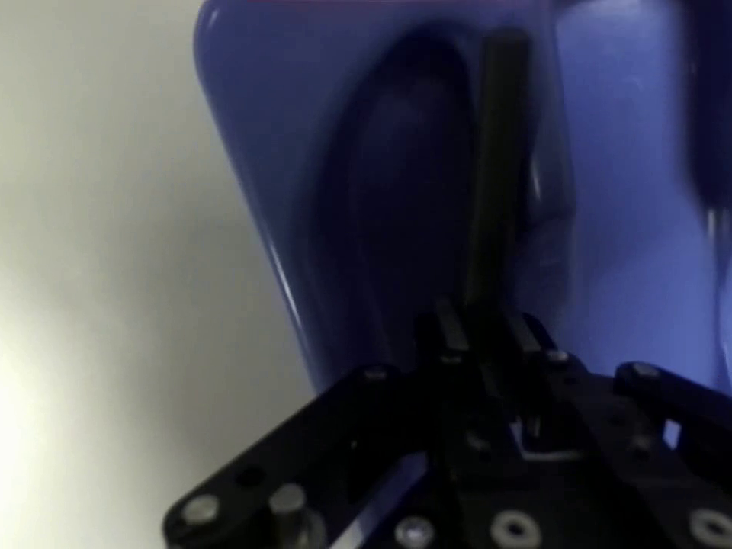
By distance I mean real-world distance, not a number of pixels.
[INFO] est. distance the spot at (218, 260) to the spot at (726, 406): 0.149 metres
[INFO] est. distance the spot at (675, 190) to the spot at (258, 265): 0.135 metres
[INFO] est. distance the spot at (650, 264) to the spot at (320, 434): 0.124 metres
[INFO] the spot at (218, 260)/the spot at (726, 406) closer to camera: the spot at (726, 406)
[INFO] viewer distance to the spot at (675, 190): 0.157 metres
